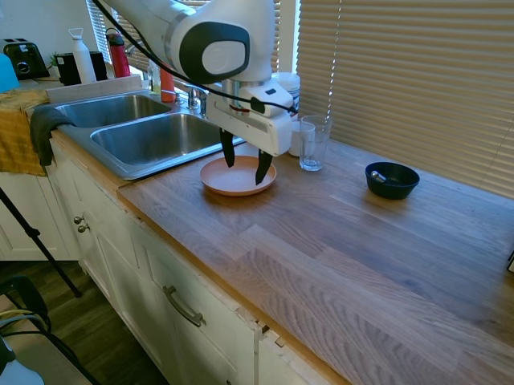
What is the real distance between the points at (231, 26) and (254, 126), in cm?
17.5
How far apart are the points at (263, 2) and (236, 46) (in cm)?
7.7
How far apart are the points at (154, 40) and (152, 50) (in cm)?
2.9
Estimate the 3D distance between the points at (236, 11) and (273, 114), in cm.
15.5
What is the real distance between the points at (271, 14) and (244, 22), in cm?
4.9
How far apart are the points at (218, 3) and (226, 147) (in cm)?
28.7
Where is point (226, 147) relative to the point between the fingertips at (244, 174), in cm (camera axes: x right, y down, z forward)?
-3.7, -5.5, -1.7
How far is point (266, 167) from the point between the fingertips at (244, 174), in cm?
7.1
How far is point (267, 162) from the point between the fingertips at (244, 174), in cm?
8.1
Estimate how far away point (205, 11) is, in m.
0.425
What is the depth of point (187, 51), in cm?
41.9
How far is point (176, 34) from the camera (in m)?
0.424
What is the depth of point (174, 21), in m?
0.433
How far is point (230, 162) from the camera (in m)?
0.694
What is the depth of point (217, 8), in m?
0.429
